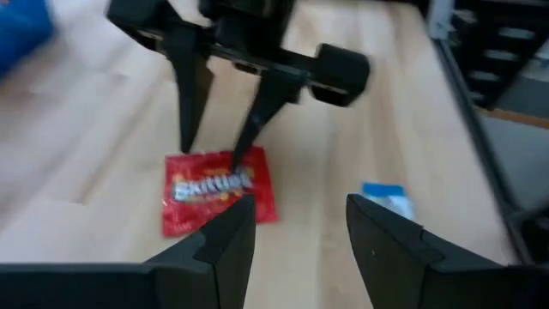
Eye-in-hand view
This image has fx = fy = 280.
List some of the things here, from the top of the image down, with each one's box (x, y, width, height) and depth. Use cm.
1. red Skittles packet: [162, 147, 115, 89], 22.0 cm
2. blue and white packet: [362, 183, 53, 38], 20.3 cm

